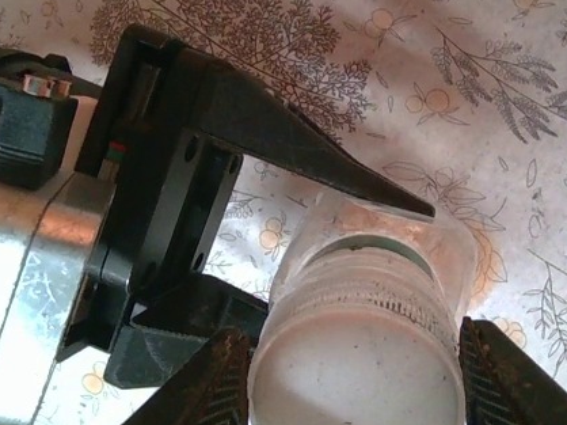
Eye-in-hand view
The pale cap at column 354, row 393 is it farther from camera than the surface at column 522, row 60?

no

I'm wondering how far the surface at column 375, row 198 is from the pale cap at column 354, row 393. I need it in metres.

That's roughly 0.071 m.

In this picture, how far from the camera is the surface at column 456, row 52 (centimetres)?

23.6 cm from the camera.

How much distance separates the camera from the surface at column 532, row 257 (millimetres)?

I'd estimate 237 mm.

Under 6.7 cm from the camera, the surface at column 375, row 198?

no

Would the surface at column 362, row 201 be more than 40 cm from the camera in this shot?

no

